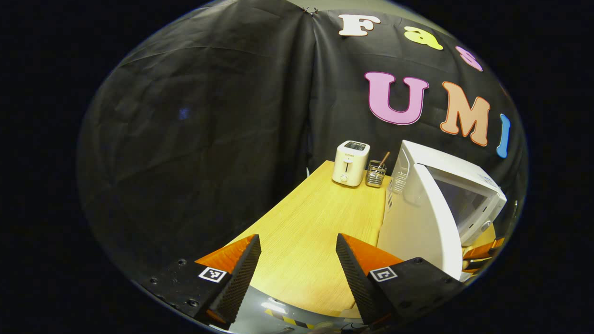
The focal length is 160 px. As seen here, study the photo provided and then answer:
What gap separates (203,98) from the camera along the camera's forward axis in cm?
31.4

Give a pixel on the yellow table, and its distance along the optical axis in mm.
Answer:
[309, 230], 378 mm

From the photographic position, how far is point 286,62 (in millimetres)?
517

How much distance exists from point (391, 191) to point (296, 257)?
0.39m

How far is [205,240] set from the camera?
39.5cm

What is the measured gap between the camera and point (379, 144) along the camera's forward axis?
2.302 feet

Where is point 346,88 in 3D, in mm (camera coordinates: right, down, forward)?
(260, -473, 677)

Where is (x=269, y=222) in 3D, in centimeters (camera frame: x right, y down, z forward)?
(-7.9, 17.6, 39.6)

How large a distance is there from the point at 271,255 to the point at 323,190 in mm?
343

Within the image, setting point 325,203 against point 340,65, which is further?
point 340,65

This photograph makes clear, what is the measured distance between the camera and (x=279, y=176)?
0.74 m

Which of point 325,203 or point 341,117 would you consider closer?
point 325,203

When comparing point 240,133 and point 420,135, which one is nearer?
point 240,133

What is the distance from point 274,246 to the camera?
1.052 feet

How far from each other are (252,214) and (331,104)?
0.73 meters

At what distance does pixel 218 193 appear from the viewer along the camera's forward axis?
430mm

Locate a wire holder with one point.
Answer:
(375, 172)

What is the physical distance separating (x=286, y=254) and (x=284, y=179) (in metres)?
0.54

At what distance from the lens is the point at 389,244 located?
0.799 feet

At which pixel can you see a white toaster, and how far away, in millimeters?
(351, 163), 558 millimeters
